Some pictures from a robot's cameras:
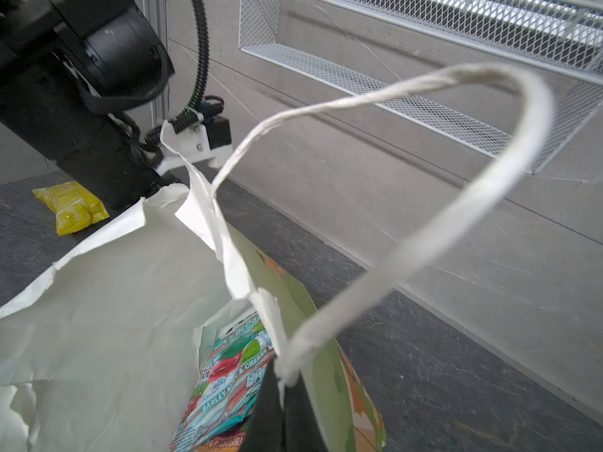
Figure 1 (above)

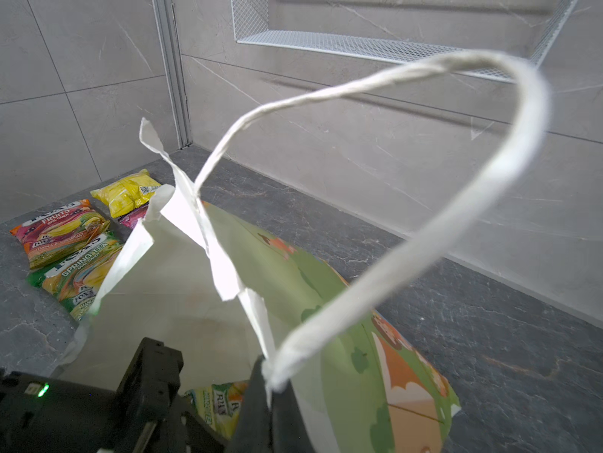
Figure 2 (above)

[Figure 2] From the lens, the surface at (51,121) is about 50.9 centimetres away.
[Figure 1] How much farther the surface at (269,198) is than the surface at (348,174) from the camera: 12.6 centimetres.
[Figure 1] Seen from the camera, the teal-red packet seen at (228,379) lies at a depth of 21.6 centimetres.
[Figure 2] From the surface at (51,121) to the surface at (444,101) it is 79.9 centimetres.
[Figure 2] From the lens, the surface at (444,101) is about 44.1 centimetres away.
